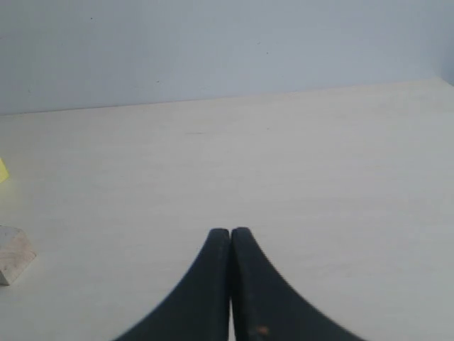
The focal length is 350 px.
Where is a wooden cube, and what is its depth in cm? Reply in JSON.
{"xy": [14, 253], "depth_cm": 34.3}
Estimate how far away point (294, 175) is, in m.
0.456
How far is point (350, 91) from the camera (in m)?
0.668
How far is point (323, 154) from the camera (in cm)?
49.3
